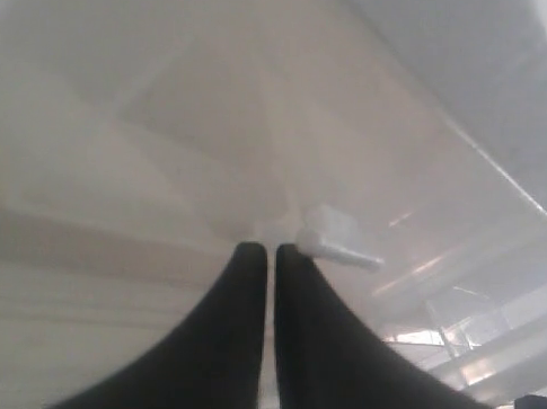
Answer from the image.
Q: distance the surface at (459, 64) and the surface at (347, 321)
Answer in centimeters. No need to be exact. Number only.
A: 4
Q: how far apart the surface at (184, 364) and the surface at (434, 8)
Answer in centimeters. No need to be exact. Number only.
A: 5
Q: I want to know how far the surface at (220, 379) is from the surface at (144, 366). Answer in centimeters. No need to be exact. Number only.
A: 1
Q: Compute the depth of the surface at (434, 8) in camera coordinates. Answer in centimeters. No need to be exact. Number only.
A: 7
Q: what depth is the surface at (144, 366) at
Answer in centimeters. No need to be exact. Number only.
A: 7
